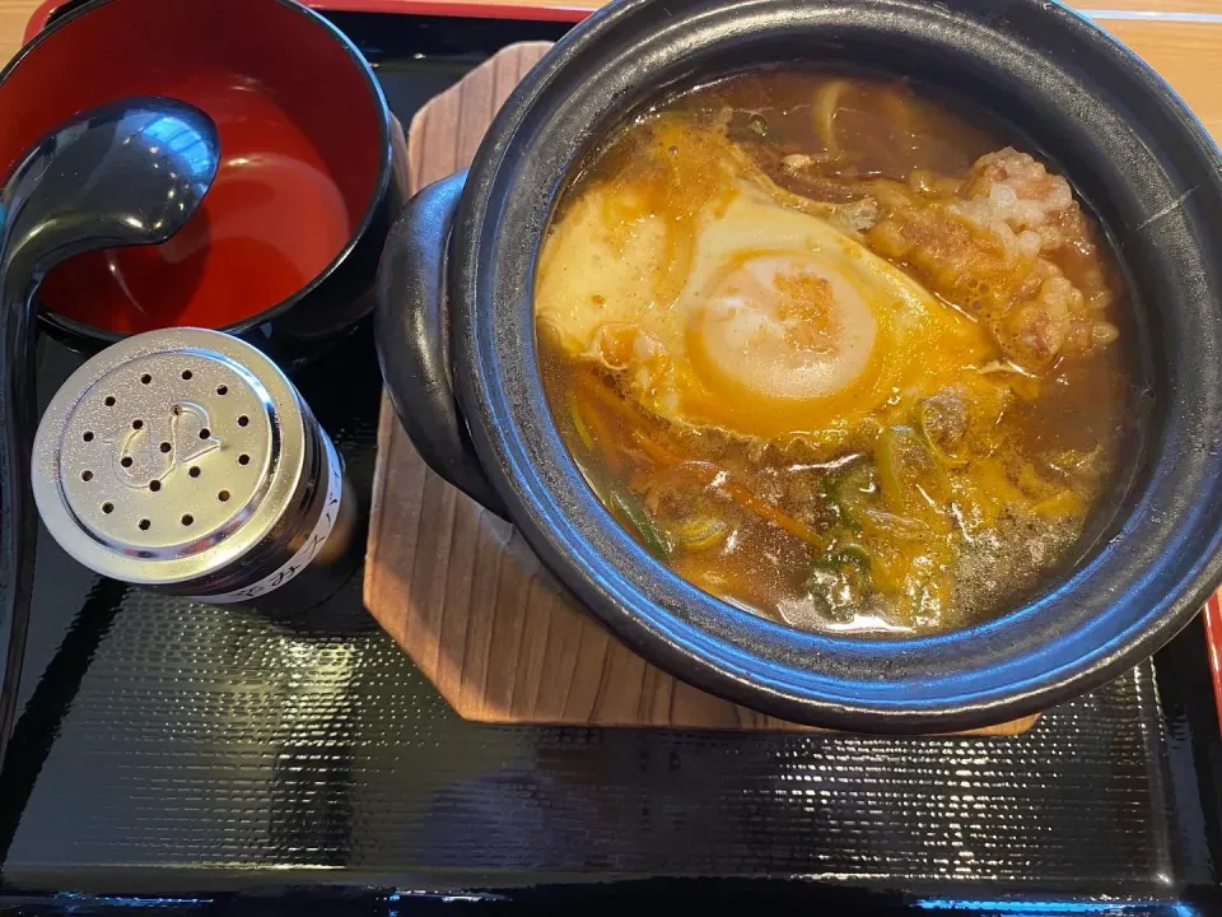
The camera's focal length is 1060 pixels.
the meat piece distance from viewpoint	9.8 inches.
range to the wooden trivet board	10.6 inches.
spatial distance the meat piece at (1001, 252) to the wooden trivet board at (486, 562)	5.7 inches.
